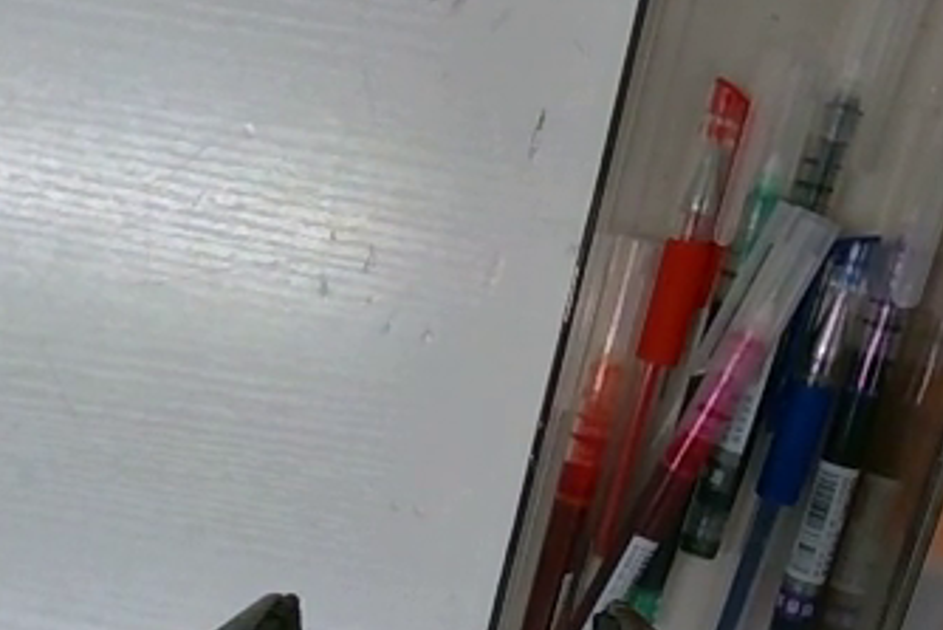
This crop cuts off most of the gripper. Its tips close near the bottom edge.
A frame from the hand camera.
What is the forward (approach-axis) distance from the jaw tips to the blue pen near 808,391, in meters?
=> About 0.103 meters
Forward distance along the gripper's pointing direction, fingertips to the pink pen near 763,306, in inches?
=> About 4.4 inches
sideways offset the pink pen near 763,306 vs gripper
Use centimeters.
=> Right 6.8 centimeters
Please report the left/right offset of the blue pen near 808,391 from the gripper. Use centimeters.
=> Right 8.1 centimeters
